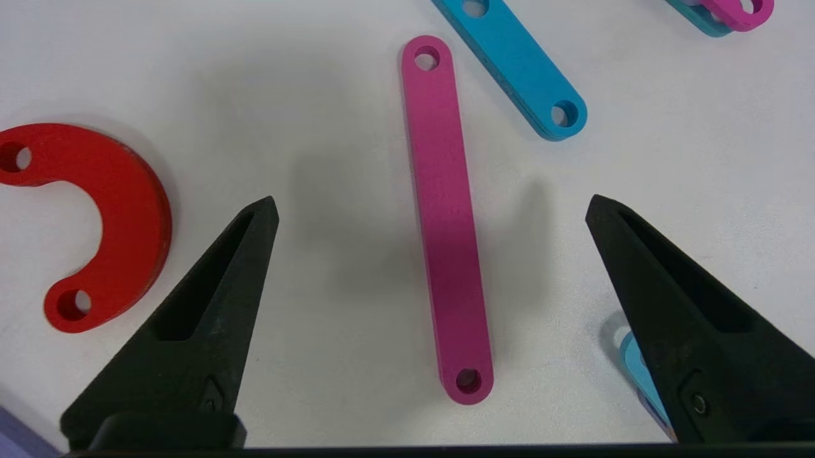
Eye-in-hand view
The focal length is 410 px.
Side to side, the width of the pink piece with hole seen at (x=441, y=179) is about 19 mm.
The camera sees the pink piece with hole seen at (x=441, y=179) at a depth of 142 mm.
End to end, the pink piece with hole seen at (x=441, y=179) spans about 128 mm.
